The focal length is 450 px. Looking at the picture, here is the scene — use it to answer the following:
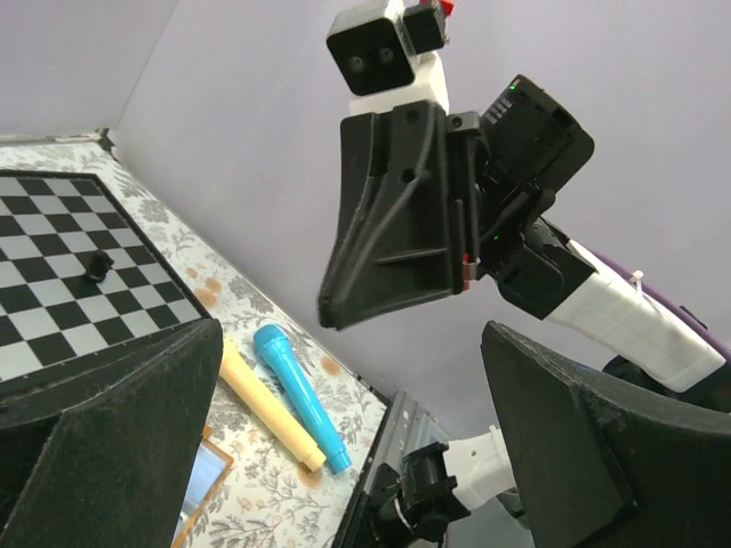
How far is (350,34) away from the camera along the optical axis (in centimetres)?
23.5

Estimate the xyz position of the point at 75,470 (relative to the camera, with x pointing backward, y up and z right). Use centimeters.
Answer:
(-7.2, -3.2, -4.6)

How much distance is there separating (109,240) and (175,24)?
415 mm

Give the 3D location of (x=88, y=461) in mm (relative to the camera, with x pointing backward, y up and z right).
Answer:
(-76, -31, -46)

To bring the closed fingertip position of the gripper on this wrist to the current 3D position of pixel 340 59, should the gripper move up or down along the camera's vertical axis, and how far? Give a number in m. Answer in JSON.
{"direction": "up", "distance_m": 0.139}

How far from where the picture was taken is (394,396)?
84.0 cm

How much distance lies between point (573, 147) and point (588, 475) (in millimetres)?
252

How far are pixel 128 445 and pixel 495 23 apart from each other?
68.5cm

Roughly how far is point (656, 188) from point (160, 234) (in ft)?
2.469

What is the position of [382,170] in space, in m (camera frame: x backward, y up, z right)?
(-0.235, 0.056, 0.013)

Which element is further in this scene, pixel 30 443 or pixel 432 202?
pixel 432 202

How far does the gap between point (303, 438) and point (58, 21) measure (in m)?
0.664

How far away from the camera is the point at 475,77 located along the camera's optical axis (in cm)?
63.5

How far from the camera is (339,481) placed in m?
0.606

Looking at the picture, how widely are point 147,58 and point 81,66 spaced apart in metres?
0.131

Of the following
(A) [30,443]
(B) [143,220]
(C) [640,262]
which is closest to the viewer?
(A) [30,443]

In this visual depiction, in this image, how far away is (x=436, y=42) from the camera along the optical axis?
0.236 m

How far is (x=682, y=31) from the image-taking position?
21.83 inches

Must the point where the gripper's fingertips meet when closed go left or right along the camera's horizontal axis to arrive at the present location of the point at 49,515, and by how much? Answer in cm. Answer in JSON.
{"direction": "left", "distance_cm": 4.5}

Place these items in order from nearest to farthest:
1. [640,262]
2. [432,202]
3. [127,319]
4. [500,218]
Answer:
[432,202] → [500,218] → [127,319] → [640,262]

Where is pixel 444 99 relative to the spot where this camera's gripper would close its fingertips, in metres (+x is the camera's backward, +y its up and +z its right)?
(-0.108, 0.121, 0.052)

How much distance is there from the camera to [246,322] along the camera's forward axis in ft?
2.344

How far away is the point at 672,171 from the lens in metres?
0.605

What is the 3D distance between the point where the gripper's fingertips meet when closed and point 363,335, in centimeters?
69.1

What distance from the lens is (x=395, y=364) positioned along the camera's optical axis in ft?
2.754

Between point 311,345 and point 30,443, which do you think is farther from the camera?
point 311,345

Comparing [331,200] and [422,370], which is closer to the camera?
[331,200]
